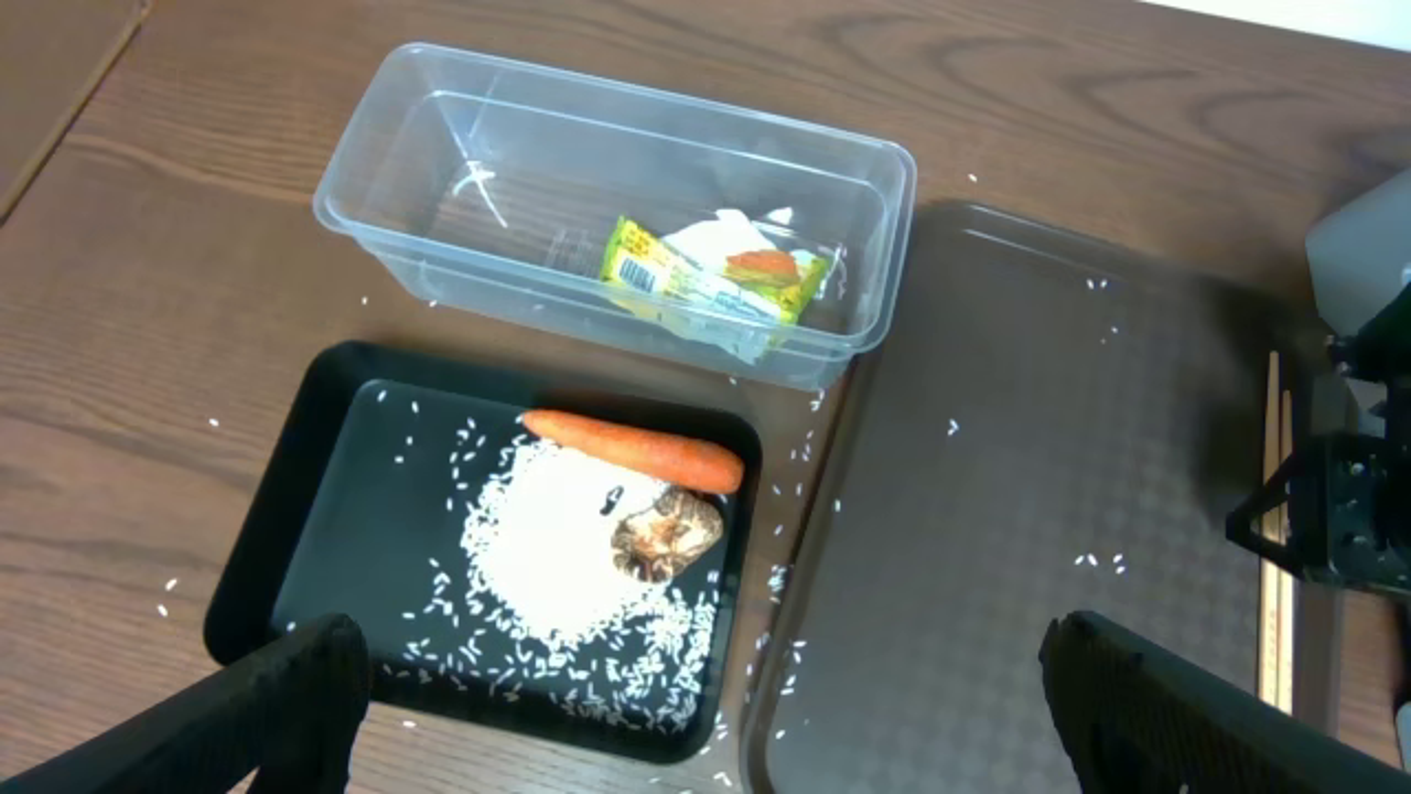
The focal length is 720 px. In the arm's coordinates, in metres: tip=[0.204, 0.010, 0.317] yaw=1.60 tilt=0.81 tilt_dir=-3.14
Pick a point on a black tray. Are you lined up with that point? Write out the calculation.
Black tray: at (349, 521)
Where the gripper would land, going straight down: (689, 658)
Gap right in the image ~ -0.203 m
Gap up in the image ~ 0.073 m
Image right, in the arm's axes = (cos(yaw), sin(yaw)) = (cos(1.60), sin(1.60)) = (-0.029, 1.000)
Image up, in the arm's axes = (-sin(yaw), cos(yaw)) = (-1.000, -0.029)
Move = gap right * image right + gap up * image up = -0.203 * (-0.029, 1.000) + 0.073 * (-1.000, -0.029) = (-0.067, -0.205) m
Goal = tip + move = (0.204, 0.010) + (-0.067, -0.205) = (0.137, -0.195) m
Distance to move = sqrt((-0.067)**2 + (-0.205)**2) = 0.216 m
Lined up (within 0.02 m)? 0.216 >= 0.02, so no
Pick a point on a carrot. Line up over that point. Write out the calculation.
Carrot: at (688, 462)
Where the gripper would land, going straight down: (689, 658)
Gap right in the image ~ -0.003 m
Gap up in the image ~ 0.106 m
Image right, in the arm's axes = (cos(yaw), sin(yaw)) = (cos(1.60), sin(1.60)) = (-0.029, 1.000)
Image up, in the arm's axes = (-sin(yaw), cos(yaw)) = (-1.000, -0.029)
Move = gap right * image right + gap up * image up = -0.003 * (-0.029, 1.000) + 0.106 * (-1.000, -0.029) = (-0.106, -0.006) m
Goal = tip + move = (0.204, 0.010) + (-0.106, -0.006) = (0.098, 0.004) m
Distance to move = sqrt((-0.106)**2 + (-0.006)**2) = 0.106 m
Already lined up (within 0.02 m)? 0.106 >= 0.02, so no
